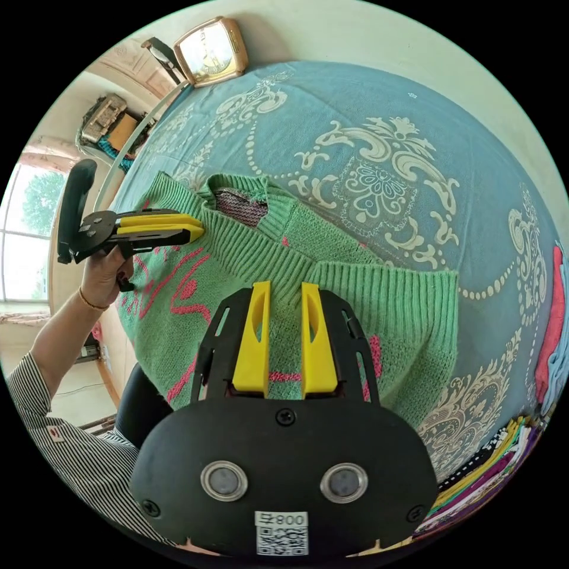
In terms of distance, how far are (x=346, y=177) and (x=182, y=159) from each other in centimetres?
48.8

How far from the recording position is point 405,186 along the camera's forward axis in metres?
0.199

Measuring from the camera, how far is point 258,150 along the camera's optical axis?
0.277 meters

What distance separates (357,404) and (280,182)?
0.317m

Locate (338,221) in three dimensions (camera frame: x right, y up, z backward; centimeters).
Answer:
(7.8, 10.0, -23.3)

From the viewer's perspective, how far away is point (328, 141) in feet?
0.768

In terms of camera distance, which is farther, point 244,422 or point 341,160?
point 341,160

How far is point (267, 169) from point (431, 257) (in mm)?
323

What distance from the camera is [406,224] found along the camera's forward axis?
202 mm

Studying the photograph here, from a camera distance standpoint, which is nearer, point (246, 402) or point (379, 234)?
point (246, 402)

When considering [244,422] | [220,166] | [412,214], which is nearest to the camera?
[244,422]

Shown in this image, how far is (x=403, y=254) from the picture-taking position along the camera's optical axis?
0.204 meters

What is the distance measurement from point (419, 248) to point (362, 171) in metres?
0.155

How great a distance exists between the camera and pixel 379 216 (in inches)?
8.46

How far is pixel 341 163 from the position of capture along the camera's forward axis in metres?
0.230

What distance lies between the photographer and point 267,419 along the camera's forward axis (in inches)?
1.72

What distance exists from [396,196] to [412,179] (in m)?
0.054

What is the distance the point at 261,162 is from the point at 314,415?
37.7 cm

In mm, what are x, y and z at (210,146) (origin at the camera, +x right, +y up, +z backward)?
(-206, 383, -323)

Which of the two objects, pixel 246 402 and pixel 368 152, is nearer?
pixel 246 402

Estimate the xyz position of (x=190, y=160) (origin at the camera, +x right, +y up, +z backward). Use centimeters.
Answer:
(-27.7, 36.7, -34.4)

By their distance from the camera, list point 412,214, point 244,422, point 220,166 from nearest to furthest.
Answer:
point 244,422, point 412,214, point 220,166

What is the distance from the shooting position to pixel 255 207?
0.242 metres
